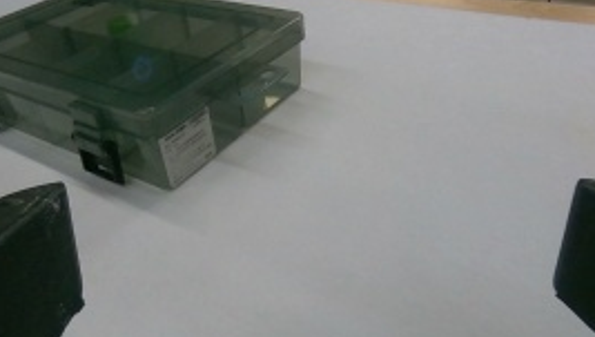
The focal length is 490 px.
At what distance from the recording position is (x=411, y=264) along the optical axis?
7.63 inches

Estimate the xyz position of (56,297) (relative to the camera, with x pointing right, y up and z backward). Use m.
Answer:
(-0.040, -0.021, -0.077)

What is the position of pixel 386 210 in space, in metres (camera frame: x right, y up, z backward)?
(0.040, -0.019, -0.221)

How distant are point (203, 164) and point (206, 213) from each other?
3.8 cm

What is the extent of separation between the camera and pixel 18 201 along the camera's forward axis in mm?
76

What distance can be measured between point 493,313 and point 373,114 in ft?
0.483

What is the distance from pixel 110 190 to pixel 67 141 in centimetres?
4.8

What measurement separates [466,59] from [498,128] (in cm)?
8.9

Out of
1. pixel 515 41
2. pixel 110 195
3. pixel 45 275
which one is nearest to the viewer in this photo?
pixel 45 275

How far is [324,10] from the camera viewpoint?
1.437ft

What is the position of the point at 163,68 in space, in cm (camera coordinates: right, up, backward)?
(-7.1, 5.3, -25.8)

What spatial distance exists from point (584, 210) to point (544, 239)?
0.446 ft

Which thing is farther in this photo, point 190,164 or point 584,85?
point 584,85

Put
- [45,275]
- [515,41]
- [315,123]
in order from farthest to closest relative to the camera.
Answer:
[515,41] > [315,123] > [45,275]

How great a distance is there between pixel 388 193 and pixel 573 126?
4.56 inches

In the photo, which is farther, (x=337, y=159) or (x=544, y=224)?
(x=337, y=159)

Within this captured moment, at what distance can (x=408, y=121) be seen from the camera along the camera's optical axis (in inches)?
11.11

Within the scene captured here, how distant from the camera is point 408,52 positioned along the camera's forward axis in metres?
0.357

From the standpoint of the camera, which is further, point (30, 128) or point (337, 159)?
point (30, 128)

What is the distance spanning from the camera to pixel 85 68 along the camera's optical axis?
282mm

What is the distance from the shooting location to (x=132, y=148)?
0.772ft

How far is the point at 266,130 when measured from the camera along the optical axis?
28.5 cm

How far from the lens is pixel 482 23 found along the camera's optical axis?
0.389 meters
